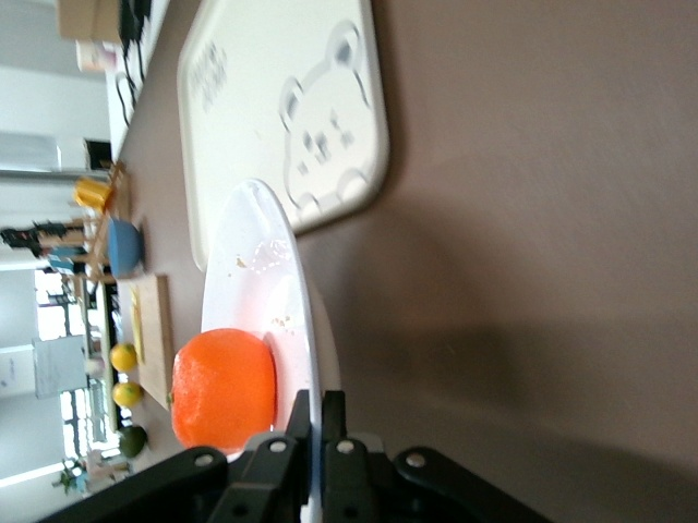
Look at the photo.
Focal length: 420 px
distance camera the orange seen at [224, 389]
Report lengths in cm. roughly 23.4 centimeters
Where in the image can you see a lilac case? I don't see any lilac case in this image.
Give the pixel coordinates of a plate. [266, 282]
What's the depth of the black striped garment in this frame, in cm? I can't see the black striped garment here.
